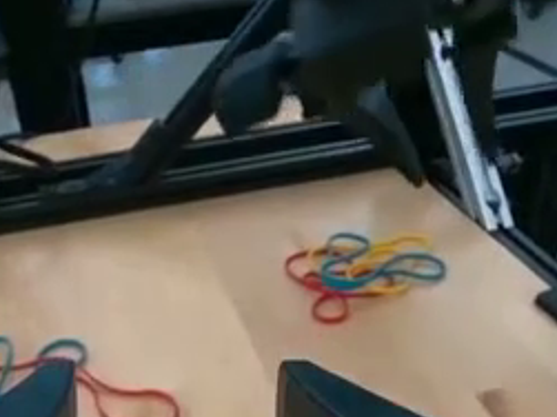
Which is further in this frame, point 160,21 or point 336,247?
point 160,21

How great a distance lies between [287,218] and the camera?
1.772 ft

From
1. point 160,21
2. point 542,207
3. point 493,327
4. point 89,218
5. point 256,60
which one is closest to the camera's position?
point 256,60

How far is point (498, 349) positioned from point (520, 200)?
268 mm

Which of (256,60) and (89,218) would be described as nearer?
(256,60)

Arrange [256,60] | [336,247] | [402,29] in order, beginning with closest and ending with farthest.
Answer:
[402,29] → [256,60] → [336,247]

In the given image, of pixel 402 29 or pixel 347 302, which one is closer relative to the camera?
pixel 402 29

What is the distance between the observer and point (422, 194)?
0.573 metres

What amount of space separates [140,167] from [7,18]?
37.1cm

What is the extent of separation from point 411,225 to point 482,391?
0.166 metres

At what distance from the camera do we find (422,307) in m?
0.451

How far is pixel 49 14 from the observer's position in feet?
2.656

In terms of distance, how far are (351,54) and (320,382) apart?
25.0 centimetres

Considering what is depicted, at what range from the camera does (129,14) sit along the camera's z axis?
0.836 m

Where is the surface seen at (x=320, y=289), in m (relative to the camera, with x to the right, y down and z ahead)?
(0.024, 0.051, 0.464)

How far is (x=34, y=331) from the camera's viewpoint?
1.379 ft

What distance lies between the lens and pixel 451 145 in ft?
1.823

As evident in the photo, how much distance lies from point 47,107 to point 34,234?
1.238ft

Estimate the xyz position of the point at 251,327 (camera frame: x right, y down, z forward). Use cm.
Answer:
(-1.7, 7.0, 42.9)

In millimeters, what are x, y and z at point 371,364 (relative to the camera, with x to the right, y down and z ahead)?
(49, 86, 405)

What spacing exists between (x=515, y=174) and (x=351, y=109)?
0.303m

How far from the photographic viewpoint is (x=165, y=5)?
33.14 inches

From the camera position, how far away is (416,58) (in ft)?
1.082
